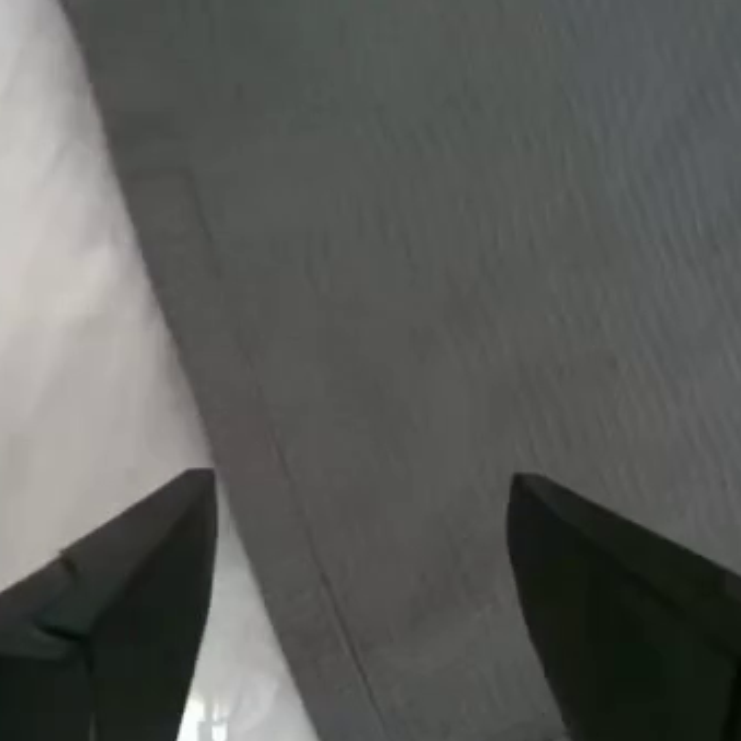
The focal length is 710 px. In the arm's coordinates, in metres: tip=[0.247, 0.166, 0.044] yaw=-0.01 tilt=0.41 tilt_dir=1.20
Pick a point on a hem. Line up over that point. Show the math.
Hem: pixel (254, 481)
Where the gripper would land: (316, 463)
Gap right in the picture ~ -0.013 m
Gap up in the picture ~ -0.003 m
Picture right, in the arm's axes = (cos(yaw), sin(yaw)) = (cos(-0.01), sin(-0.01)) = (1.000, -0.010)
Picture up, in the arm's axes = (-sin(yaw), cos(yaw)) = (0.010, 1.000)
Move = gap right * picture right + gap up * picture up = -0.013 * (1.000, -0.010) + (-0.003) * (0.010, 1.000) = (-0.013, -0.003) m
Target = tip + move = (0.247, 0.166) + (-0.013, -0.003) = (0.234, 0.163) m
Distance to move = sqrt((-0.013)**2 + (-0.003)**2) = 0.013 m
Lined up before the move (within 0.02 m)? 0.013 < 0.02, so yes
